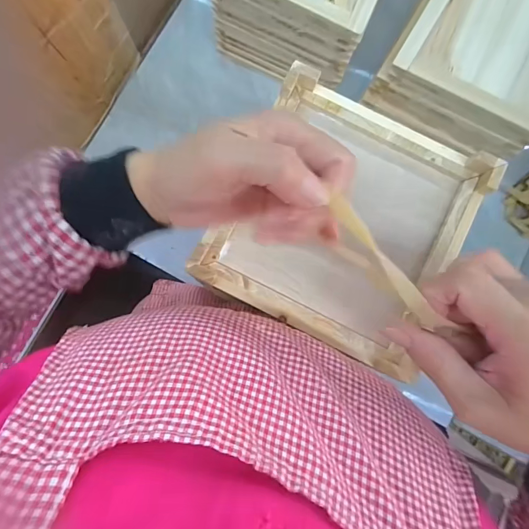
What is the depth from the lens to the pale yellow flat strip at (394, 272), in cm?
20.2
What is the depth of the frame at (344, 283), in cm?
32.7
